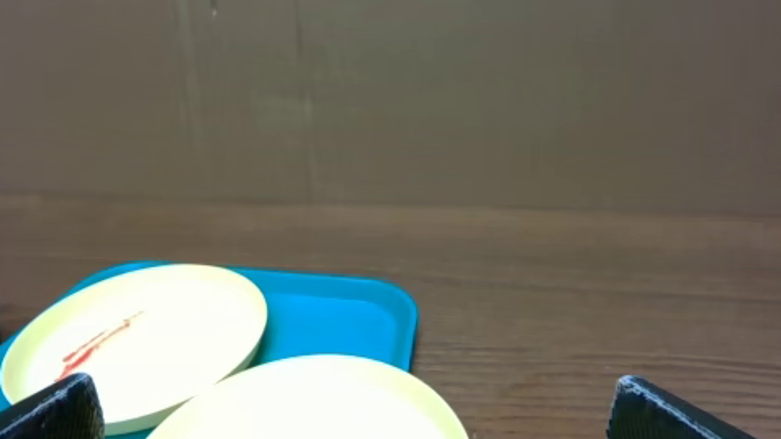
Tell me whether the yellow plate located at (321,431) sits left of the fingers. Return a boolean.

true

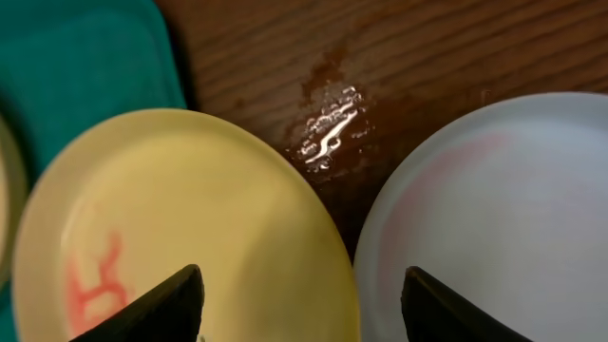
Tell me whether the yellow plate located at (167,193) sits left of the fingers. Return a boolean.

true

